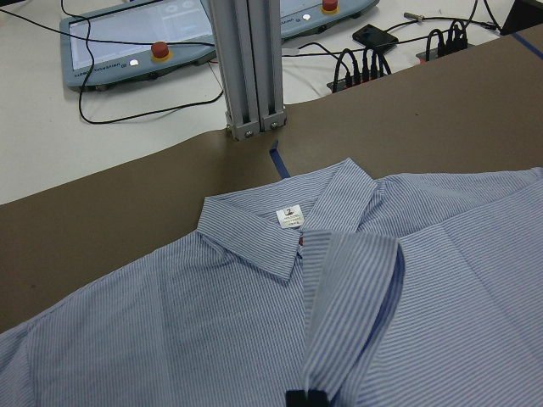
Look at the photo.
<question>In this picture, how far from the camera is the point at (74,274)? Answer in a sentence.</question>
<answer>The camera is separated from the point at (74,274) by 38.5 cm.</answer>
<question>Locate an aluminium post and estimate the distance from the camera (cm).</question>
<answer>(250,69), 39.4 cm</answer>
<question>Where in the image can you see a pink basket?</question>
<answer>I can't see the pink basket here.</answer>
